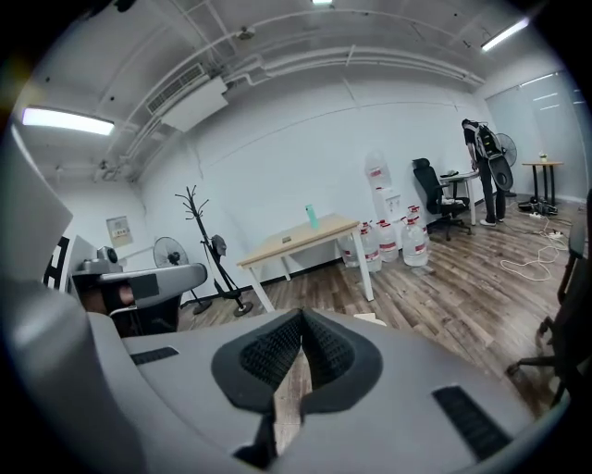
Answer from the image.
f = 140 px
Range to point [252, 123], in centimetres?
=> 190.0
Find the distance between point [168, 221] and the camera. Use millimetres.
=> 2359
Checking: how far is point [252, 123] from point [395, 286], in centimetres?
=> 308.5
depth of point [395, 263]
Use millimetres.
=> 1665
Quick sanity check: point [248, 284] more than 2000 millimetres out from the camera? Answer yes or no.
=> yes
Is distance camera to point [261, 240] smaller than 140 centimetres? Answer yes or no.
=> no
